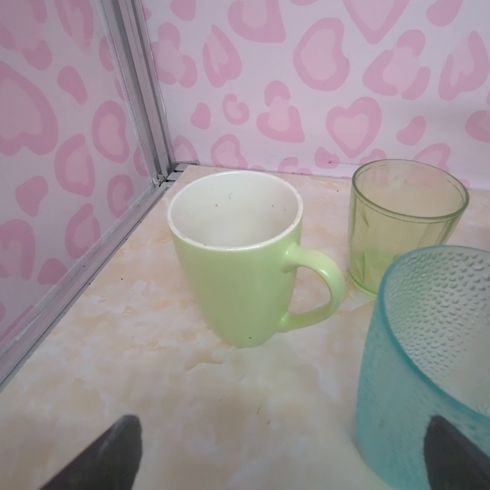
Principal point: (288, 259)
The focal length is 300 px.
Where does the pale-green mug lie, in cm, relative to the point between the gripper's closed fingertips? Use camera axes x right, y down, z forward.
Answer: (-3.3, -8.5, 13.5)
